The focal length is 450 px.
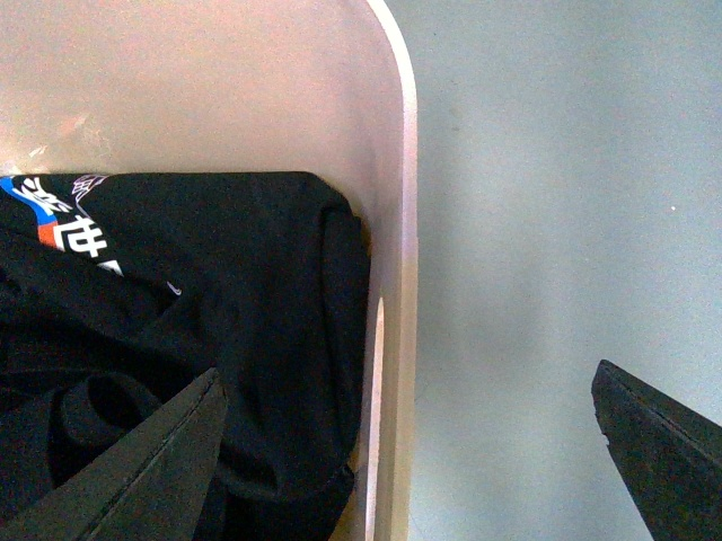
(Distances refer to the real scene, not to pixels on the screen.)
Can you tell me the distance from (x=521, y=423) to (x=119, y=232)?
27.5 cm

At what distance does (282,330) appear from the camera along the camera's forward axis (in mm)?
209

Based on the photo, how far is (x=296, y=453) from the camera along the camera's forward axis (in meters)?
0.19

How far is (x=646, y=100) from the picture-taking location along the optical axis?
32.7 centimetres

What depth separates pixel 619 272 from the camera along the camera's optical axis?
0.31 metres

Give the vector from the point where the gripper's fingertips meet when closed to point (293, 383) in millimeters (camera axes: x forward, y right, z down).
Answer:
(100, -38, 26)

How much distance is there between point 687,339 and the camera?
0.30 m

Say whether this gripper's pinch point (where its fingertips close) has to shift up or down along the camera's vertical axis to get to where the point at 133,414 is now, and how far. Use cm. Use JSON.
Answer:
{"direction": "down", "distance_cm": 5.1}

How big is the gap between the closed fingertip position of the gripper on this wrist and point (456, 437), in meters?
0.22

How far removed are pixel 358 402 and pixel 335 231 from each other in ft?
0.27

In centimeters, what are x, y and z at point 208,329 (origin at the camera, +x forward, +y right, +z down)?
(25.5, -8.7, 3.1)

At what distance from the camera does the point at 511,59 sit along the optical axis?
33.3 centimetres

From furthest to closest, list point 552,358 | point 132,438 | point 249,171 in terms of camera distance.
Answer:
point 552,358 → point 249,171 → point 132,438

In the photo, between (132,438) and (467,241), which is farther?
(467,241)

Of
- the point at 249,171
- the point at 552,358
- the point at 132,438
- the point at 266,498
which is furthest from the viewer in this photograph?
the point at 552,358

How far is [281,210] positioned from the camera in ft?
0.74

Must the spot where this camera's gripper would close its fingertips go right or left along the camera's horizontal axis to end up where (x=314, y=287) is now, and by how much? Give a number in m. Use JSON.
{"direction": "left", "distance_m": 0.030}

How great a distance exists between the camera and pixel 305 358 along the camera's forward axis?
0.20 m

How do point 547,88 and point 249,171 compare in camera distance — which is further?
point 547,88

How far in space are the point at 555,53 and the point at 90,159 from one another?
1.058 ft

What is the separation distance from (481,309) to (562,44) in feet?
0.69

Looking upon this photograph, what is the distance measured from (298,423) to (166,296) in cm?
12.8

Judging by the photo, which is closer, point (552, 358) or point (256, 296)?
point (256, 296)

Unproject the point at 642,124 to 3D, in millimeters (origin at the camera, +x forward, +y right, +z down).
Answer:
(325, 205, -111)

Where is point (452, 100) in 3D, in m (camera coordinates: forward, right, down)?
(0.329, 0.067, -0.129)

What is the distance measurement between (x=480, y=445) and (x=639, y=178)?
0.723 ft

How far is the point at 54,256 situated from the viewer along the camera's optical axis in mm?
263
